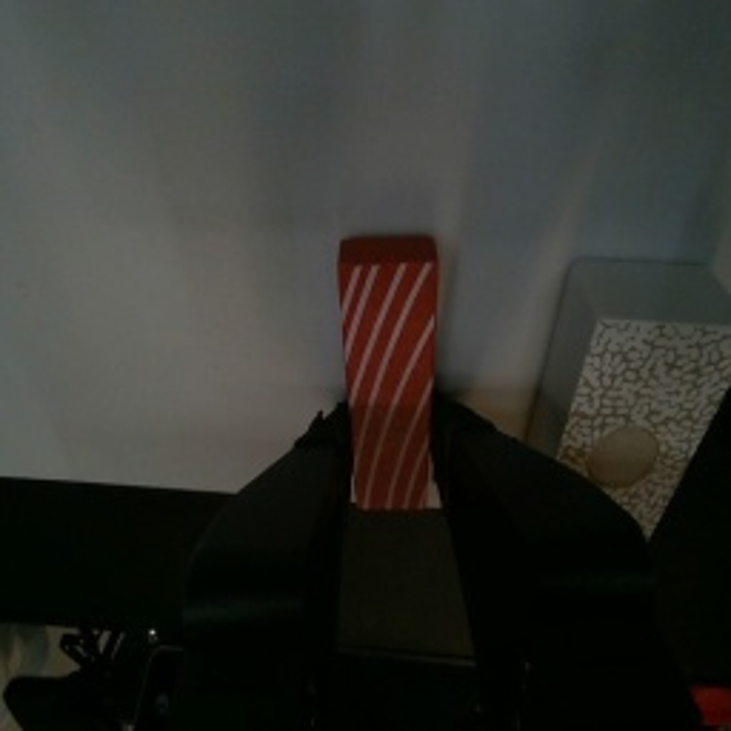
Prompt: The rice near (641,395) and pixel (241,309): which of them is farther from the lens?
Response: pixel (241,309)

Prompt: Estimate depth: the white mat near (258,172). Roughly is fine.
Response: 114mm

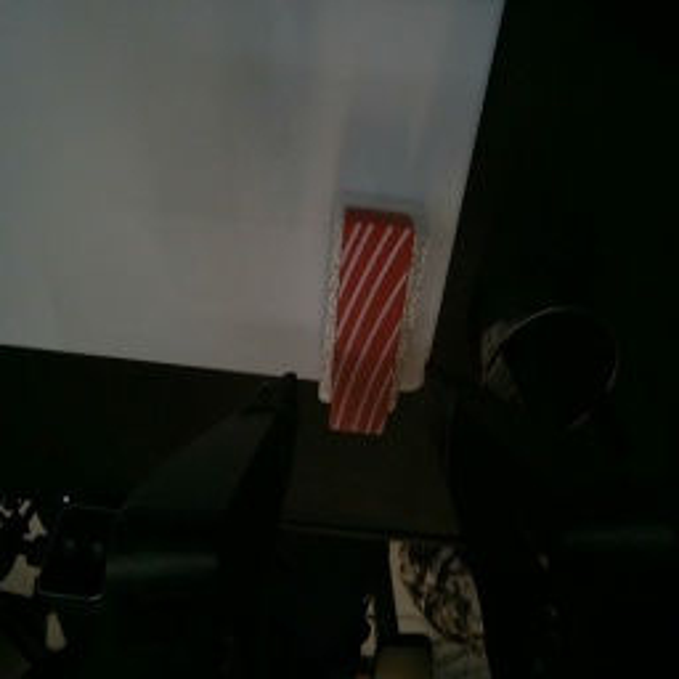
Prompt: Pixel (404,120) and pixel (78,377): which of them is farther from the lens?
Response: pixel (78,377)

Prompt: Estimate depth: the salmon near (370,306). Roughly is fine.
Response: 166mm

